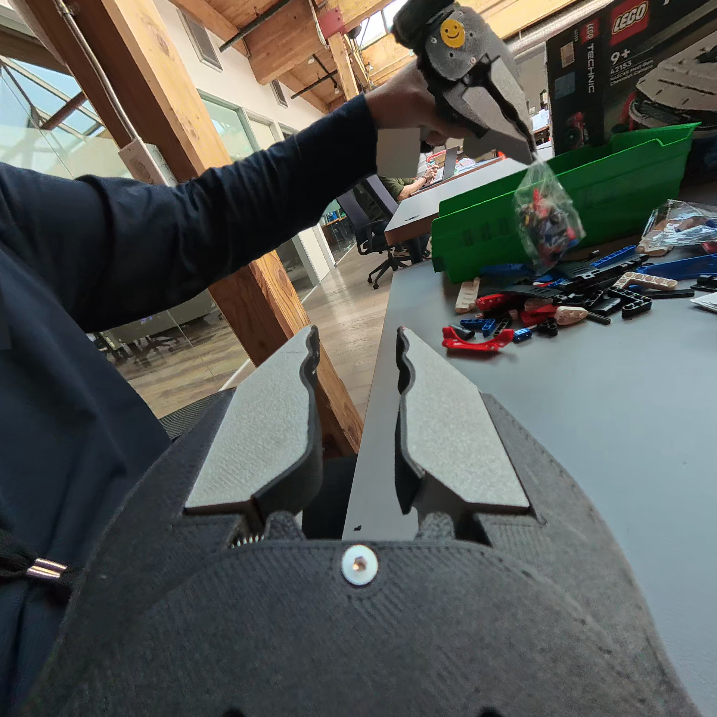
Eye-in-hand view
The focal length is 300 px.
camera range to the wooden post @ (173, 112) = 66 cm
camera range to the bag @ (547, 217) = 29 cm
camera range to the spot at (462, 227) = 42 cm
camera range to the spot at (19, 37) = 200 cm
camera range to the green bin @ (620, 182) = 35 cm
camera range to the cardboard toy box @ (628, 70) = 42 cm
